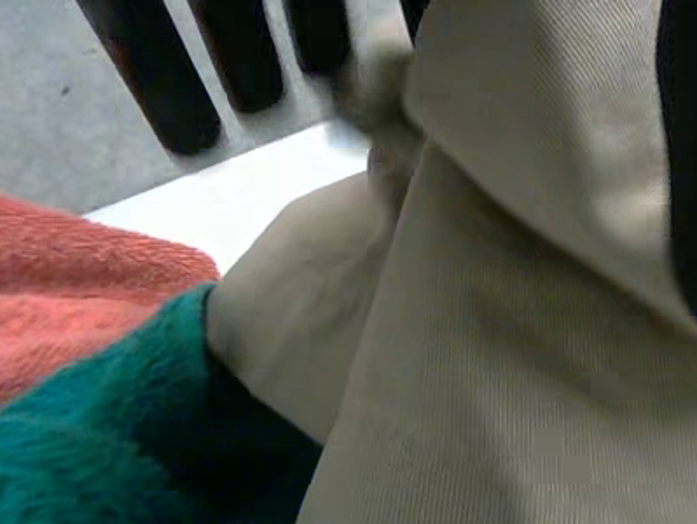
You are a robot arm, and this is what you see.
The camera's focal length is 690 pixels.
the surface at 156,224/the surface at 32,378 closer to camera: The surface at 32,378.
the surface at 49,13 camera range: 554 millimeters.
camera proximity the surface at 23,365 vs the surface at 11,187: The surface at 23,365.
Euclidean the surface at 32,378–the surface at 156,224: 374 millimeters.
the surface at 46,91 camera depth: 572 millimeters.
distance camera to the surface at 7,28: 548 millimeters.
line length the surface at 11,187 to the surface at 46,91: 83 millimeters.
